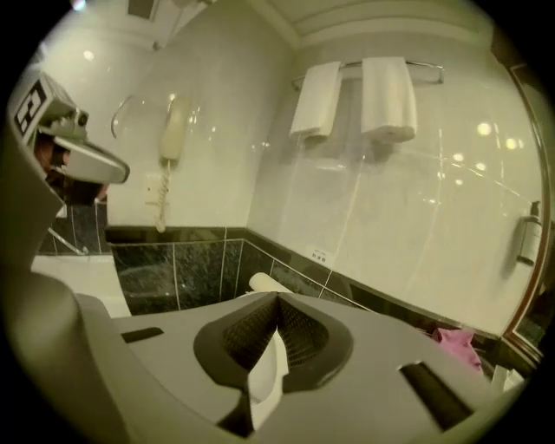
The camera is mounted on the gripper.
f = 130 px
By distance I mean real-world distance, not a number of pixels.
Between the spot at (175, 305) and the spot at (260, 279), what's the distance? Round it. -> 44 centimeters
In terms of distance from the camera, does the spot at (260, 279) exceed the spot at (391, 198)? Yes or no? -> yes
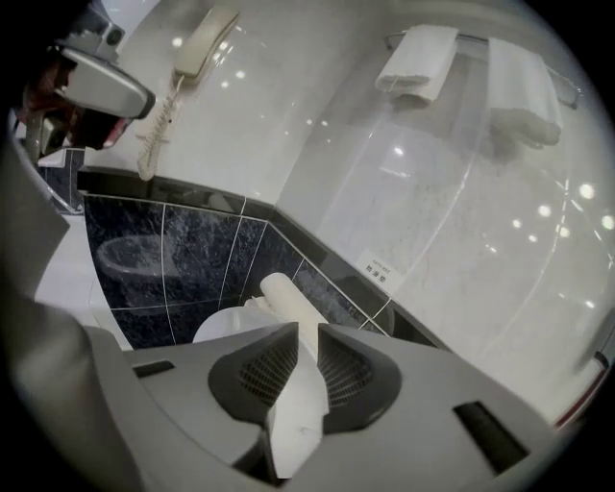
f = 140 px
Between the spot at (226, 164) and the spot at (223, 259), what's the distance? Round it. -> 33 centimeters
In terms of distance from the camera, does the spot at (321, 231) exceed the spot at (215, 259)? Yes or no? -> no
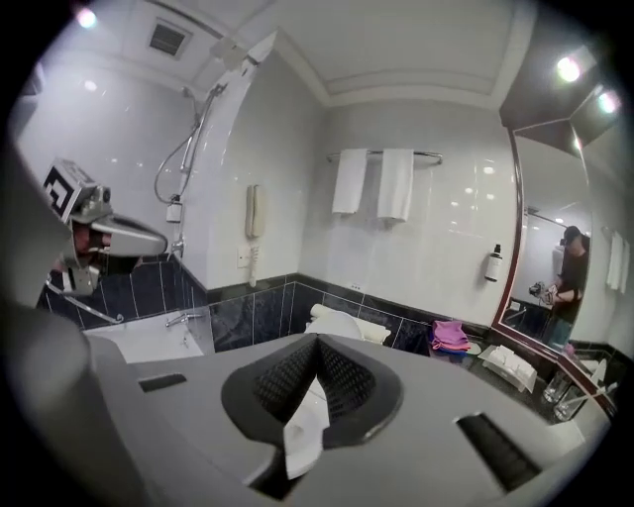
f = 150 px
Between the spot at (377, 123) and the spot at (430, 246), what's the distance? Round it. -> 75 centimeters
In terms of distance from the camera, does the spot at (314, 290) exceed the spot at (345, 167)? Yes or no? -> yes
